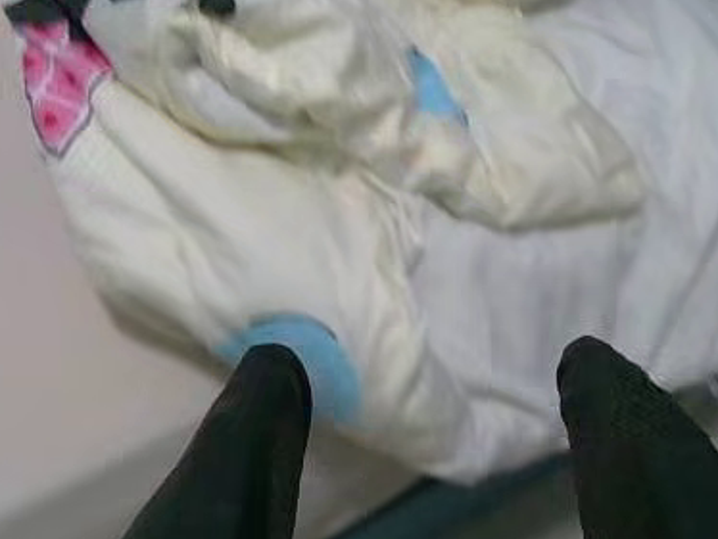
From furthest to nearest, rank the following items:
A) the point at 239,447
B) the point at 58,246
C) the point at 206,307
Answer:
the point at 58,246 → the point at 206,307 → the point at 239,447

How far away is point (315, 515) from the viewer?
53.4cm

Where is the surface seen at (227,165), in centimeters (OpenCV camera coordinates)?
(-7.2, -5.7, 43.6)

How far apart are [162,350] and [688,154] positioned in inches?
14.53

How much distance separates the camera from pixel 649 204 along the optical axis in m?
0.505

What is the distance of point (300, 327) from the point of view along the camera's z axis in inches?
15.59

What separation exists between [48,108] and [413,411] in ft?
0.896

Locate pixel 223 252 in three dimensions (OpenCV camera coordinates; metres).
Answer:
(-0.070, -0.009, 0.407)

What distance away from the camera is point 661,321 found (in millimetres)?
503

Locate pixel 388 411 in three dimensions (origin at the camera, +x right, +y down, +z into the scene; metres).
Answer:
(0.015, 0.073, 0.402)

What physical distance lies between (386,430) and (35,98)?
0.282m

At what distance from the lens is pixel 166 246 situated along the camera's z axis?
419mm

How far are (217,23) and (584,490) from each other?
0.384 m

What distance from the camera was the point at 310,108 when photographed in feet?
1.380

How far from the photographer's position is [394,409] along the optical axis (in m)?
0.402

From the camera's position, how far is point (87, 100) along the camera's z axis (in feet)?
1.491

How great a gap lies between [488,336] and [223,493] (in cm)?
39.3

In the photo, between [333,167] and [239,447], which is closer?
[239,447]

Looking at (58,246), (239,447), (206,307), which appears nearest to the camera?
(239,447)

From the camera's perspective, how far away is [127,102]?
449 millimetres

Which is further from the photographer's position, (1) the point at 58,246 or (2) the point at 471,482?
(1) the point at 58,246

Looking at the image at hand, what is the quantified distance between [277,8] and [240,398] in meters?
0.372
